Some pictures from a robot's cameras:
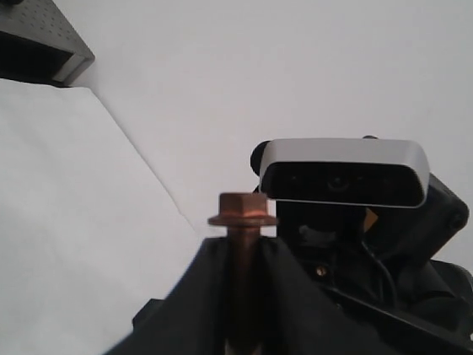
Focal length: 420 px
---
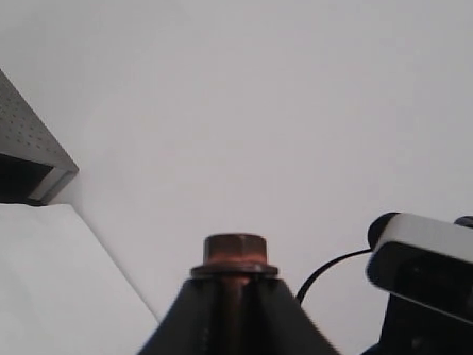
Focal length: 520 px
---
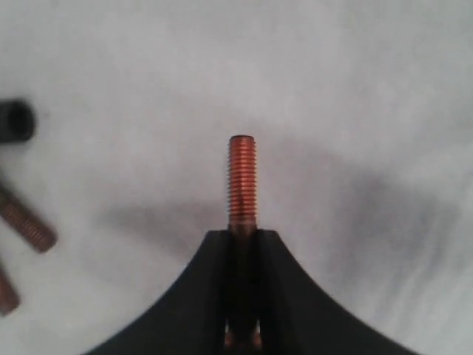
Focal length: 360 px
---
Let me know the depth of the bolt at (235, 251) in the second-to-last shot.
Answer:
Roughly 0.112 m
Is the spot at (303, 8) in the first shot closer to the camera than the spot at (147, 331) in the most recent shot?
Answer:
No
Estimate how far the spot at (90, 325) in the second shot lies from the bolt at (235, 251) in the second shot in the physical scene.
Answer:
Roughly 0.593 m
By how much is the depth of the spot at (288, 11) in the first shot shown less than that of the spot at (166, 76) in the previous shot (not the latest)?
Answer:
0.136 m
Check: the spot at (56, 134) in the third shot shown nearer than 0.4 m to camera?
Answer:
Yes
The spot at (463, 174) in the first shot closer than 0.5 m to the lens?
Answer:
No
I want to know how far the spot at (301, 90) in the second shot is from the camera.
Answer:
Roughly 0.747 m
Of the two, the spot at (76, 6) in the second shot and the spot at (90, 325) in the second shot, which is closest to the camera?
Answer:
The spot at (90, 325) in the second shot
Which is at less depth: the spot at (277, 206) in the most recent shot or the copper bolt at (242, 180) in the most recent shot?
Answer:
The copper bolt at (242, 180) in the most recent shot
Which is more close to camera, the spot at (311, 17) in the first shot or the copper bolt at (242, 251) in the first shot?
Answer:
The copper bolt at (242, 251) in the first shot
